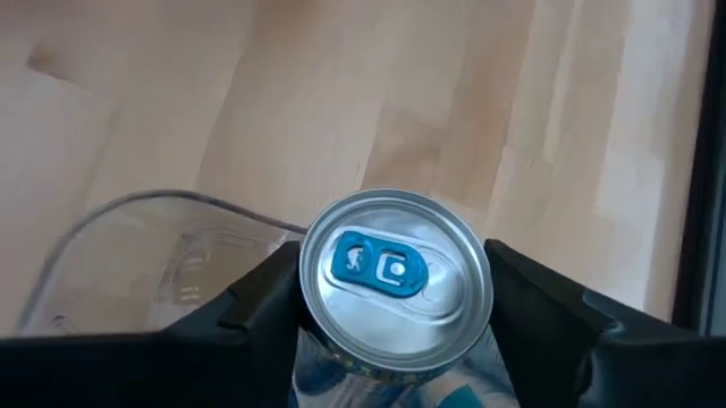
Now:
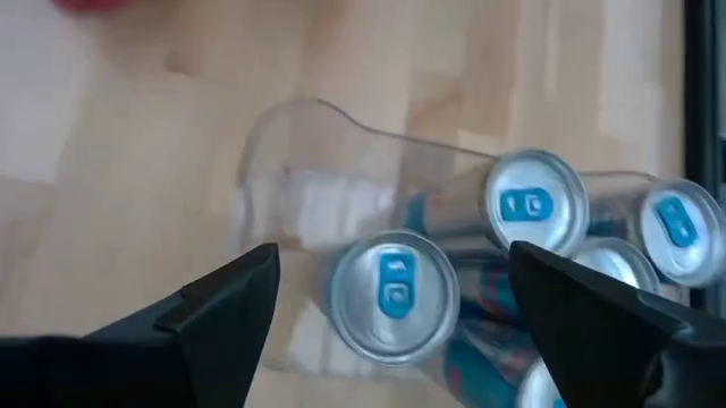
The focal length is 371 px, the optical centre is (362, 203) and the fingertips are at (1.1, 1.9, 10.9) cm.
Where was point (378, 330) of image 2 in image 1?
out of view
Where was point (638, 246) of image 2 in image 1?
out of view
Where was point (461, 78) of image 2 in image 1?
[442, 127]
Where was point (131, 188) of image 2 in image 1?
out of view
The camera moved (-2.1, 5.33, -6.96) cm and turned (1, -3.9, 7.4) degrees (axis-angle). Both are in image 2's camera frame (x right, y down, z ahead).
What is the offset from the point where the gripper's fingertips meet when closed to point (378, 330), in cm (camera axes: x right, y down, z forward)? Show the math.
In image 1: out of view, so can't triangulate
Depth ≈ 14.1 cm
Right of the camera = (x − centre x) × depth / focal length = (378 − 362) × 14.1 / 371 = 0.6 cm
Down from the camera = (y − centre y) × depth / focal length = (330 − 203) × 14.1 / 371 = 4.8 cm
From the fingertips = (right, down, depth) − fingertips = (0.6, 4.8, 14.1) − (1.1, 1.9, 10.9) = (-0.5, 2.9, 3.2) cm
Would closing now pinch that exact spot? no
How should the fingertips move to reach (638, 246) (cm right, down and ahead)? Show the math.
In image 1: out of view, so can't triangulate
Depth ≈ 17.6 cm
Right of the camera ≈ 13.3 cm
Down from the camera ≈ 2.1 cm
From the fingertips = (right, down, depth) − fingertips = (13.3, 2.1, 17.6) − (1.1, 1.9, 10.9) = (12.2, 0.2, 6.7) cm
Would closing now pinch that exact spot? no
